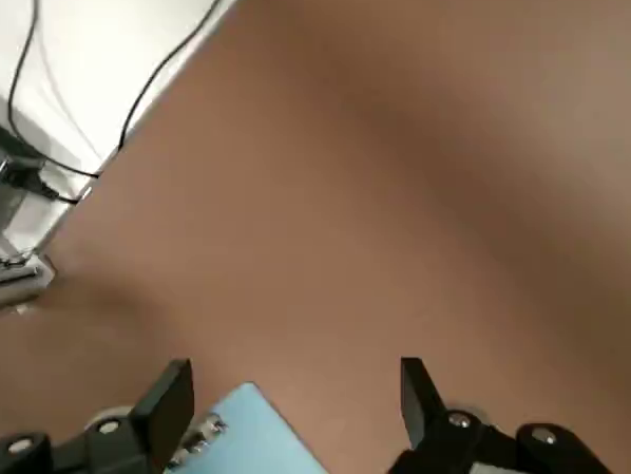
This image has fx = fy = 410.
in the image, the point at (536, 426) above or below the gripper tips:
below
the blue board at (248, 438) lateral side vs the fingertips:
left
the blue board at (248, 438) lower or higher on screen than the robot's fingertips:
lower
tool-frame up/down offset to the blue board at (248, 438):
24 cm down
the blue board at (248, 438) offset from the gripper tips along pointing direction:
30 cm
